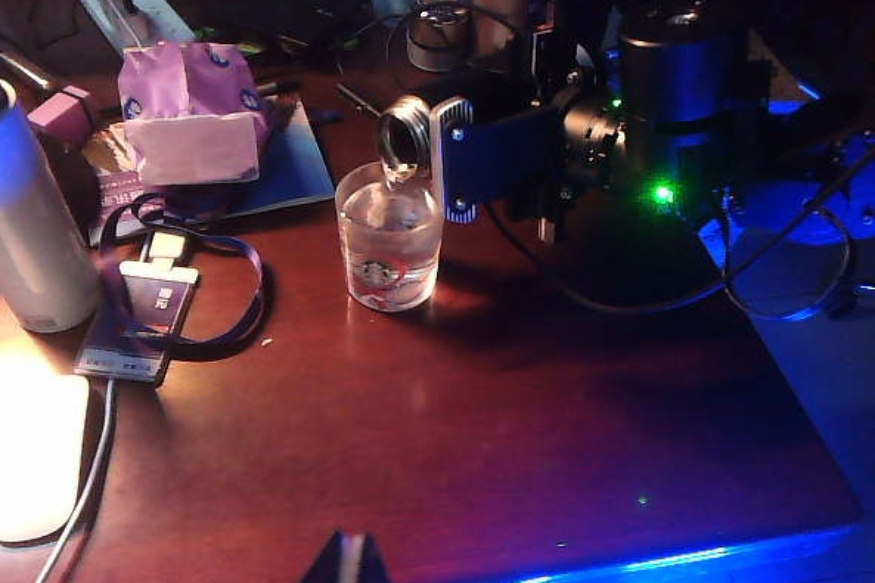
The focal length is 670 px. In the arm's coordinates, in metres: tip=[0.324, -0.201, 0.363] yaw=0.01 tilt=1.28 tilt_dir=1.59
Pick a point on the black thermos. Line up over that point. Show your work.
Black thermos: at (406, 138)
Going straight down, the gripper lands: below the image
Gap right in the image ≈ -0.004 m
Gap up in the image ≈ 0.328 m
Image right, in the arm's axes = (cos(yaw), sin(yaw)) = (cos(0.01), sin(0.01)) = (1.000, 0.010)
Image up, in the arm's axes = (-sin(yaw), cos(yaw)) = (-0.010, 1.000)
Move = gap right × image right + gap up × image up = -0.004 × (1.000, 0.010) + 0.328 × (-0.010, 1.000) = (-0.007, 0.328) m
New position = tip + move = (0.324, -0.201) + (-0.007, 0.328) = (0.317, 0.127) m
Distance to move = √((-0.007)² + 0.328²) = 0.328 m
Lined up before moving (within 0.02 m)? 0.328 ≥ 0.02, so no
